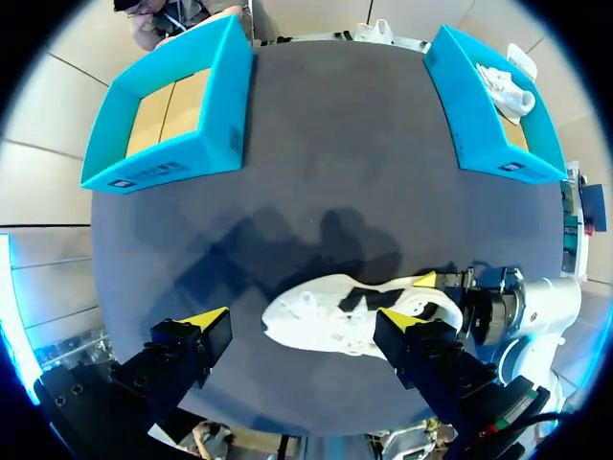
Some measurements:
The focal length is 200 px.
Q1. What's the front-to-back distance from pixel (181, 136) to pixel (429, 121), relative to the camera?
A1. Approximately 109 millimeters.

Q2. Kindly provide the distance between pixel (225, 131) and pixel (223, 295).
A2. Approximately 272 millimeters.

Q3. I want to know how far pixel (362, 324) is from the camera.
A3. Approximately 233 millimeters.

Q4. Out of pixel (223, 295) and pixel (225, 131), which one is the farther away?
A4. Pixel (223, 295).

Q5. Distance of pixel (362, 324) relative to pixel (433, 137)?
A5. Approximately 349 millimeters.

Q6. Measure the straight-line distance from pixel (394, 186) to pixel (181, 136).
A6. Approximately 318 millimeters.

